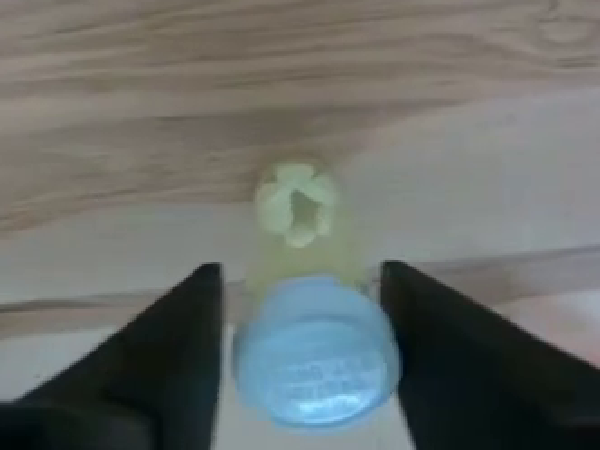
the large white cap seen at 317,353 grasp width (millimetres)	24
distance from camera to the large white cap seen at 317,353 (millimetres)	87
